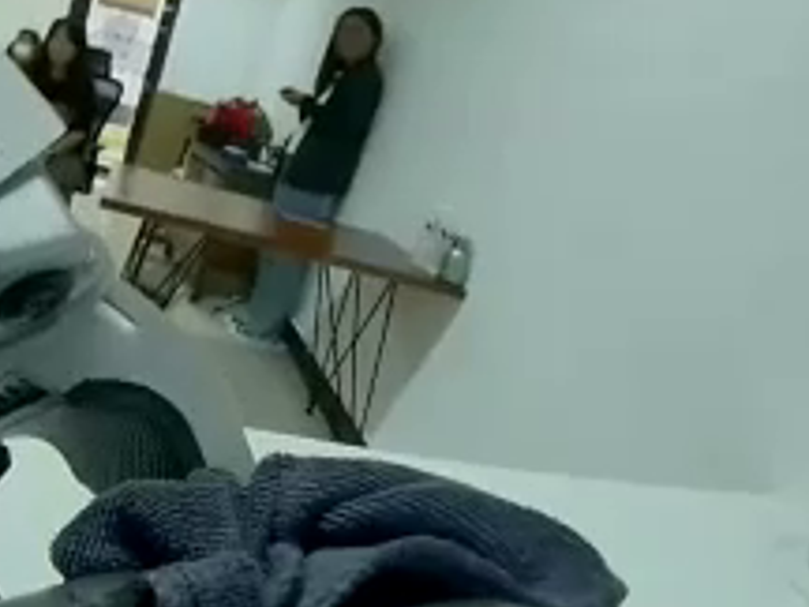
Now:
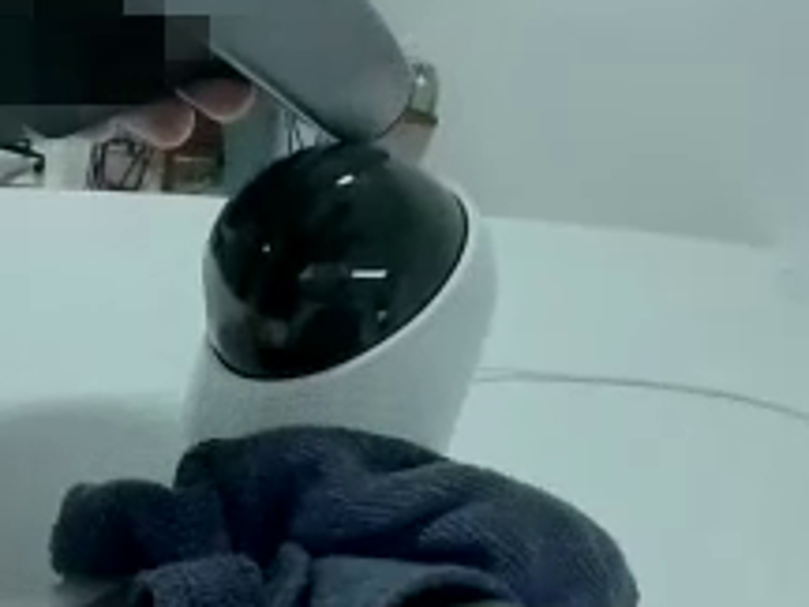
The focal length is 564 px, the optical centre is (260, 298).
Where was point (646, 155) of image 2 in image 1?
[665, 380]
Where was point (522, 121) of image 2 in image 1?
[549, 319]
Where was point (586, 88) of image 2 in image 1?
[616, 299]
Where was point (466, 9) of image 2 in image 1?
[511, 194]
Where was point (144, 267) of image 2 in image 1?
hidden
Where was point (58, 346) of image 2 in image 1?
out of view
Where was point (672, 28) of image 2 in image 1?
[709, 256]
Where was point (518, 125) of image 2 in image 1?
[545, 321]
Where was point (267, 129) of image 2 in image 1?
[302, 264]
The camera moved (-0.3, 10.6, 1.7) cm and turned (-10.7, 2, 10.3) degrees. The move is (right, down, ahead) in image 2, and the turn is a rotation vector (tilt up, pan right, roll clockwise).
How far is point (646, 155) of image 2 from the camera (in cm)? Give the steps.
In image 1: (665, 380)
Lens distortion: too large to triangulate
Estimated depth ≈ 87.2 cm
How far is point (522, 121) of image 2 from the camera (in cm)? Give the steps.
In image 1: (549, 319)
Lens distortion: too large to triangulate
Estimated depth ≈ 115.7 cm
